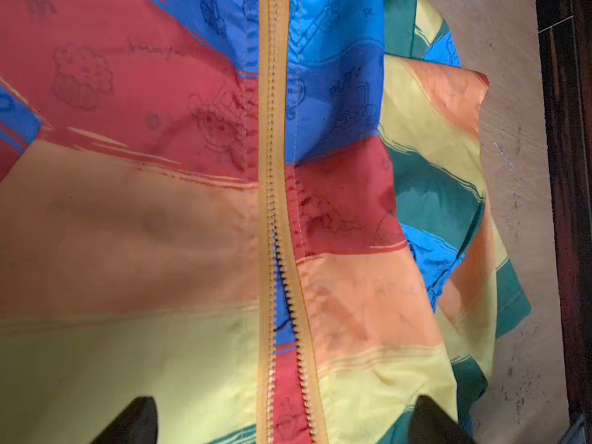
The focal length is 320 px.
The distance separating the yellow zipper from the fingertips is 3.4 in.
